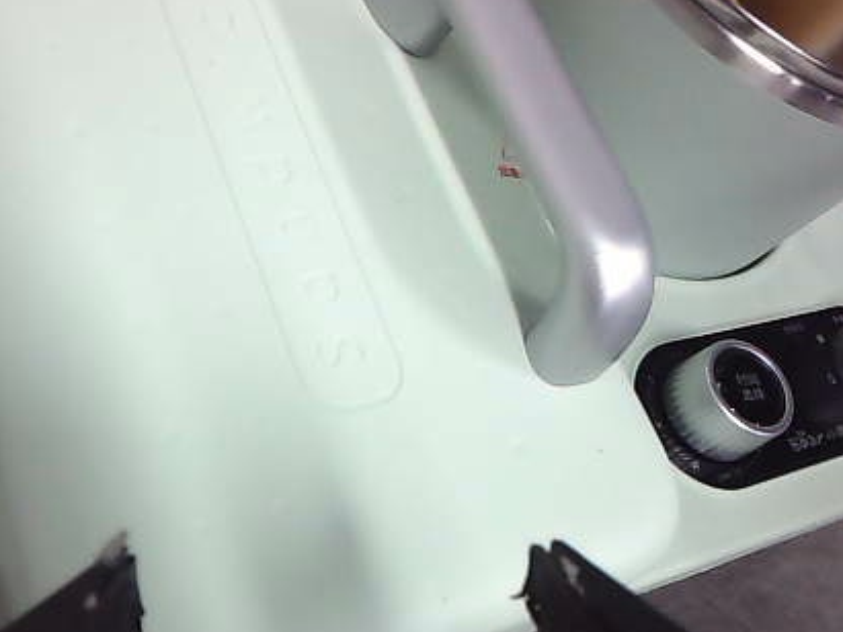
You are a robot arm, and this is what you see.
Question: how wide would u say the knob @ <727, 397> is
Answer: 1.5 inches

Question: What distance separates the knob @ <727, 397> from the camera?
Answer: 11.0 inches

